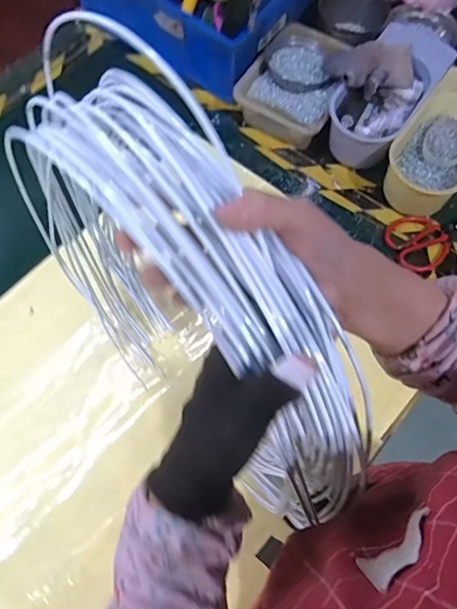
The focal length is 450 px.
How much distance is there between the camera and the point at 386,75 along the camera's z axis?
0.872 m

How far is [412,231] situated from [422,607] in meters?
0.703

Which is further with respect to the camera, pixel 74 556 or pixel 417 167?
pixel 417 167

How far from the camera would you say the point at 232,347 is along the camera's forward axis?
0.928 ft

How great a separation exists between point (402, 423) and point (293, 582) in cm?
39.9

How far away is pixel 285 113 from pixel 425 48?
0.293 m

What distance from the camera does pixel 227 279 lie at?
0.952 ft

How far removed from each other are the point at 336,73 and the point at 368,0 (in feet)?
0.824

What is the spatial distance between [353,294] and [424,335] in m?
0.072

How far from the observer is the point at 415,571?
25.3 centimetres

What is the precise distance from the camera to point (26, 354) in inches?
28.53

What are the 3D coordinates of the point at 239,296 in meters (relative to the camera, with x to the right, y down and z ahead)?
(0.007, -0.004, 0.289)

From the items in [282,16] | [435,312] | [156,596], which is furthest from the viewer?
[282,16]

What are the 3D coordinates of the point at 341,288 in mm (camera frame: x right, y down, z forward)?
(78, -10, 315)

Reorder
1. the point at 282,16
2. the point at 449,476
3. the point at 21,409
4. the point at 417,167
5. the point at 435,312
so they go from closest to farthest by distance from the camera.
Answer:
the point at 449,476 → the point at 435,312 → the point at 21,409 → the point at 417,167 → the point at 282,16

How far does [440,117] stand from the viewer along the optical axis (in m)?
0.853

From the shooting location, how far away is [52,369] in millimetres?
710

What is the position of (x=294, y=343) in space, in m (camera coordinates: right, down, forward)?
(0.043, 0.026, 0.287)

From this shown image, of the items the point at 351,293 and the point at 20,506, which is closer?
the point at 351,293

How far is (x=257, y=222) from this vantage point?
10.69 inches

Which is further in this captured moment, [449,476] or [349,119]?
[349,119]

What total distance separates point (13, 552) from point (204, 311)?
538mm

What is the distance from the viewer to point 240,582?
55.9cm
